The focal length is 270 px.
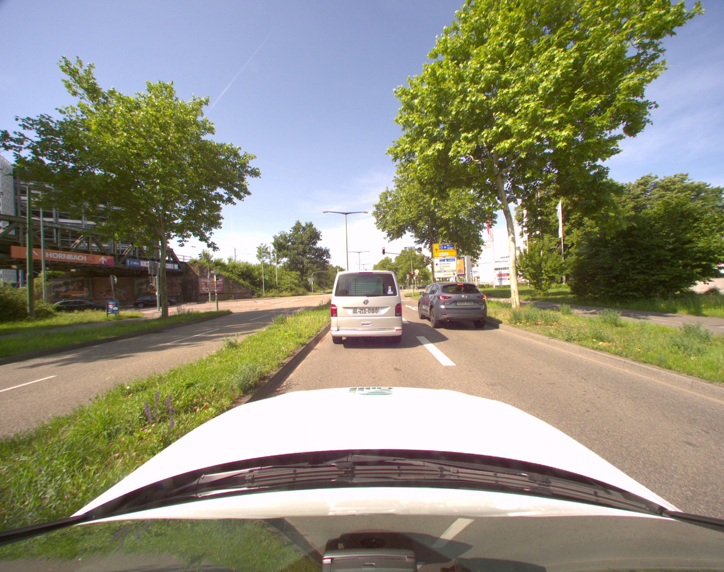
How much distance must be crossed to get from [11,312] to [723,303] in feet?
117

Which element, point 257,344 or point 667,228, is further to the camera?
point 667,228

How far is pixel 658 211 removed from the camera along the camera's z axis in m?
13.9

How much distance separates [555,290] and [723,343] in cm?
2428

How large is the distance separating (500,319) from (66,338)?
51.8ft

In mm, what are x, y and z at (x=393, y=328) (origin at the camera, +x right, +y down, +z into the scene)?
(637, 1067, 6597)

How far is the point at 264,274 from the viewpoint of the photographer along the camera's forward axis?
187ft

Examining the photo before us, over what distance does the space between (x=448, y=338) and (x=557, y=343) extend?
8.52 feet

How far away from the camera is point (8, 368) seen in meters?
6.58

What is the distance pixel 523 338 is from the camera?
7595 millimetres

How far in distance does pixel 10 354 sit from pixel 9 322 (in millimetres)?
13483

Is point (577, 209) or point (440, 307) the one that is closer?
point (440, 307)

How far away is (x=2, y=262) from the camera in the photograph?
80.0 ft

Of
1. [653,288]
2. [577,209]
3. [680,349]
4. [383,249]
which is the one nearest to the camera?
[680,349]

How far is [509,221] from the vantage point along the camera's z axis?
1218 centimetres

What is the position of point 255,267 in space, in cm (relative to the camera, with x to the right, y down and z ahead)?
(-2798, -414, 6796)

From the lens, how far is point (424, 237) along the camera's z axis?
27.5 m

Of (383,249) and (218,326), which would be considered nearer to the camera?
(218,326)

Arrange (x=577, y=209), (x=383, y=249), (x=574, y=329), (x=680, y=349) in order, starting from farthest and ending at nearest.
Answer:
(x=383, y=249) → (x=577, y=209) → (x=574, y=329) → (x=680, y=349)

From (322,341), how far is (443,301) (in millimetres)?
4185

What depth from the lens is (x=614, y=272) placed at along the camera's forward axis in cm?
1369

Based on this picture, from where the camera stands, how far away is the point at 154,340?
31.7 ft

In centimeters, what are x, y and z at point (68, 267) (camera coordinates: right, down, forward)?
(-3651, -198, 3309)
